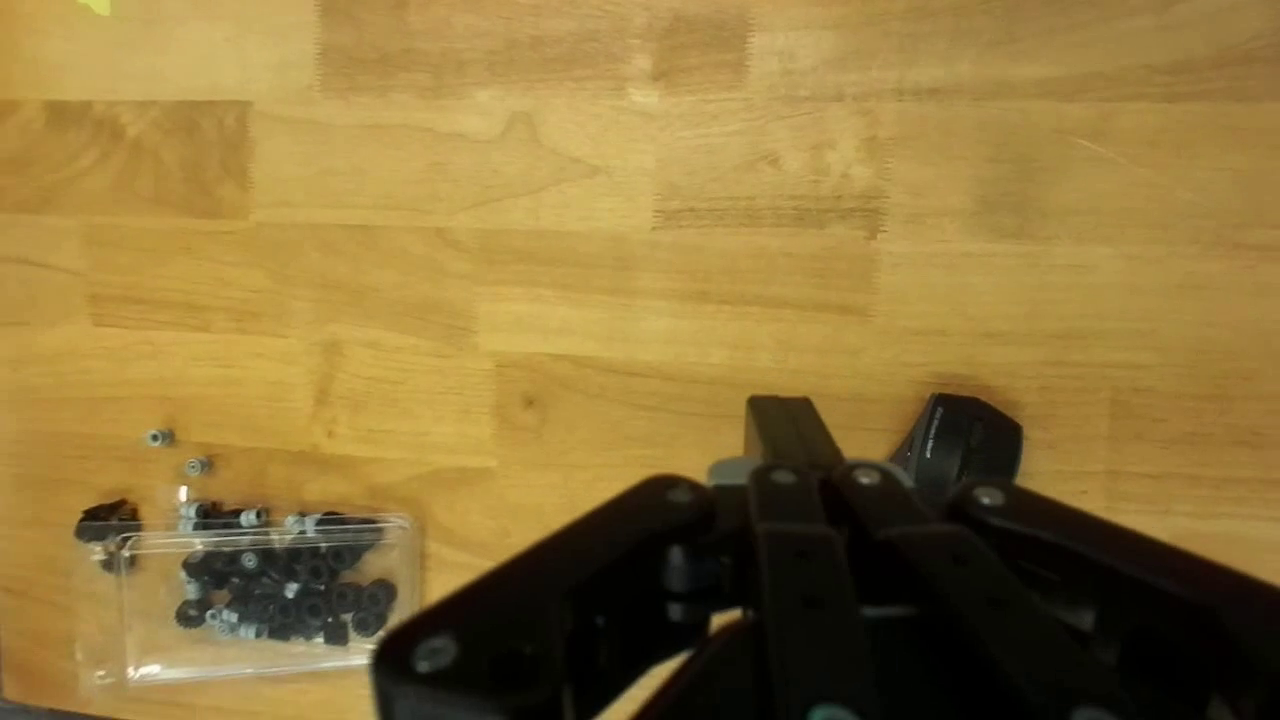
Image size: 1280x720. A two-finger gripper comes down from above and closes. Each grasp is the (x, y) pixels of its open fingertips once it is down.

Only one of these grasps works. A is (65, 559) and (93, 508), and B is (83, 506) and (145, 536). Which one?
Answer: B

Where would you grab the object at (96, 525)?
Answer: [[97, 491], [124, 554]]

